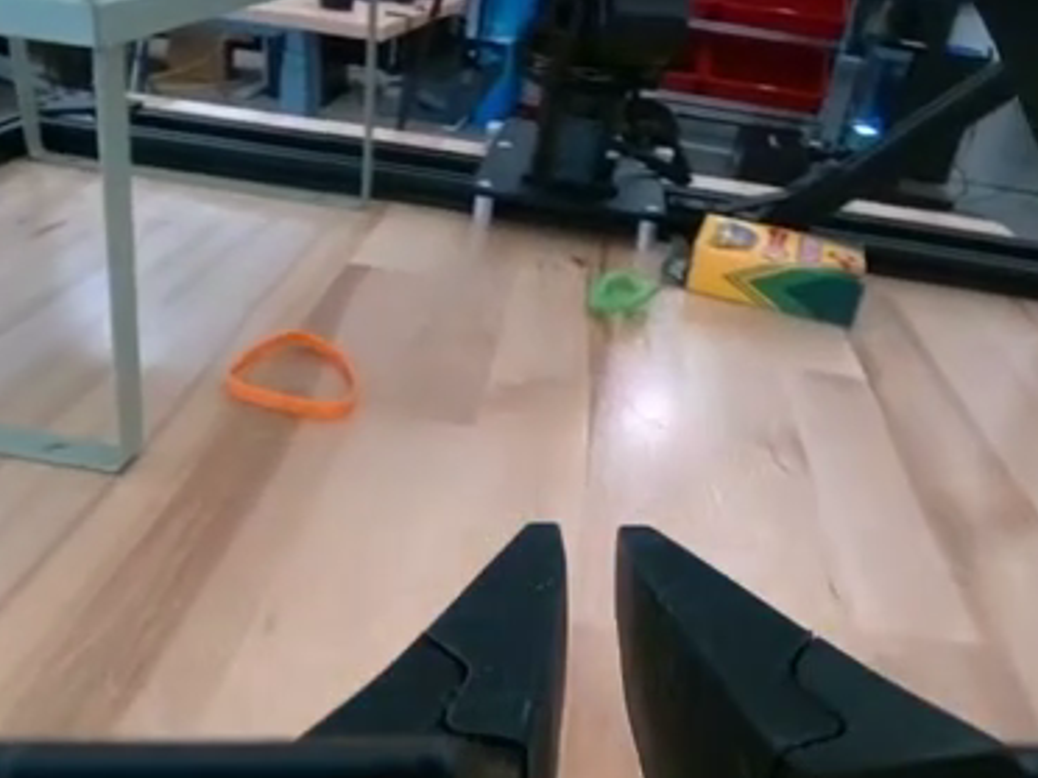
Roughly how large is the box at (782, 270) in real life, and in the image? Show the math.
True span ≈ 9.5 cm
Edges: (692, 250), (861, 288)
Span in the image = √((861 - 692)² + (288 - 250)²) = 173 px
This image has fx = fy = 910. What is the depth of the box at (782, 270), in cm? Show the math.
Distance from the camera = focal length · true span / span in the image = 910 · 9.5 / 173 = 50.0 cm
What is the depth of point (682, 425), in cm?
38.9
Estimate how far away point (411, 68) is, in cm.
245.2
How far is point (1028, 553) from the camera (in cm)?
33.8
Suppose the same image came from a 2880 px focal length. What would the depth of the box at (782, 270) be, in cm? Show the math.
Distance from the camera = focal length · true span / span in the image = 2880 · 9.5 / 173 = 158.2 cm
